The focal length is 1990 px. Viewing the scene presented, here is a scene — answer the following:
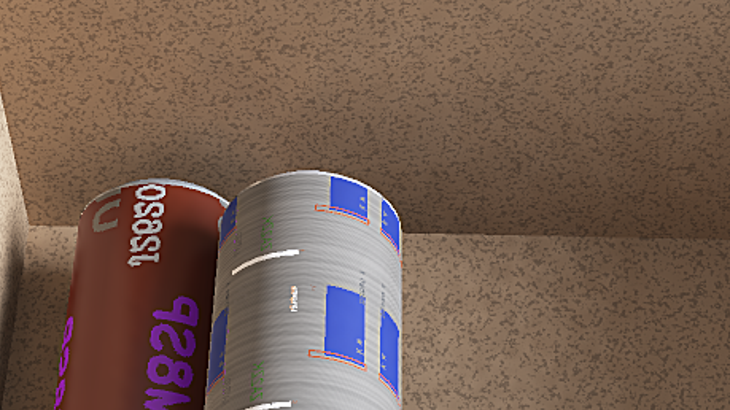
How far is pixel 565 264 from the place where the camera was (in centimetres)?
64.0

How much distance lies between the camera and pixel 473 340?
623 millimetres

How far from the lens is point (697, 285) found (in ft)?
2.08

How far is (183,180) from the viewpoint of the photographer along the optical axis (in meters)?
0.63

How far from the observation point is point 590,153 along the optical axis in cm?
61.1

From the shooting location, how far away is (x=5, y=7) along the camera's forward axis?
561 millimetres

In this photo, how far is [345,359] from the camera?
522 millimetres

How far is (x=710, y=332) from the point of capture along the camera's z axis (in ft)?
2.05
